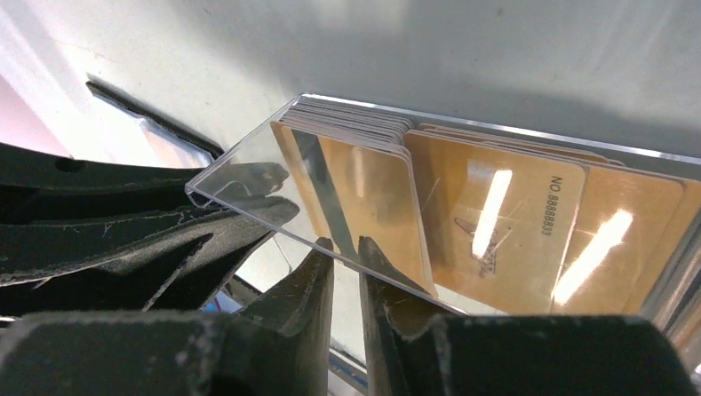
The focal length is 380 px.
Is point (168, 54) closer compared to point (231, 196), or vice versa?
point (231, 196)

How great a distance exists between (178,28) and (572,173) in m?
0.180

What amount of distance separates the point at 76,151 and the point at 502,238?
648 millimetres

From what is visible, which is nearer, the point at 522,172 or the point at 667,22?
the point at 667,22

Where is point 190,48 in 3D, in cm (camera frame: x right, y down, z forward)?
(-7.9, -7.4, 18.8)

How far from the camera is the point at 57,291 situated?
130 millimetres

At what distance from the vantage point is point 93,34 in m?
0.245

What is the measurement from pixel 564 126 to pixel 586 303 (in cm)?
6.4

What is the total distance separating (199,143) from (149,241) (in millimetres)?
138

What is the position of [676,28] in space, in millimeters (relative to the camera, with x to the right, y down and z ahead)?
(66, -34, 77)

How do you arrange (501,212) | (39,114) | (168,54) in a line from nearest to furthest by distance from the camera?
(501,212) < (168,54) < (39,114)

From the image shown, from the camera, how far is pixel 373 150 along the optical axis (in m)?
0.133

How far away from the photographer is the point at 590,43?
0.087m

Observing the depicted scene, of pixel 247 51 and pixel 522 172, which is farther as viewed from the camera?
pixel 247 51

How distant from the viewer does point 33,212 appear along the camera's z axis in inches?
5.15

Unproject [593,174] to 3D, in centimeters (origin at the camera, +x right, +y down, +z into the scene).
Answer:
(6.4, -0.6, 10.1)

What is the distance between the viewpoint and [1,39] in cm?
38.8

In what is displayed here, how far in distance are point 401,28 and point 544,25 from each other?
0.039m

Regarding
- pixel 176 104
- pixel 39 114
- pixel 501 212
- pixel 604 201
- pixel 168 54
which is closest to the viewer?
pixel 604 201

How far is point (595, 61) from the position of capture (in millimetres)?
89

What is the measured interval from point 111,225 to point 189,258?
1.27 inches

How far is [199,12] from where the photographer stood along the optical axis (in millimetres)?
164

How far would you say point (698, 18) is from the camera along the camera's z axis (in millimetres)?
74
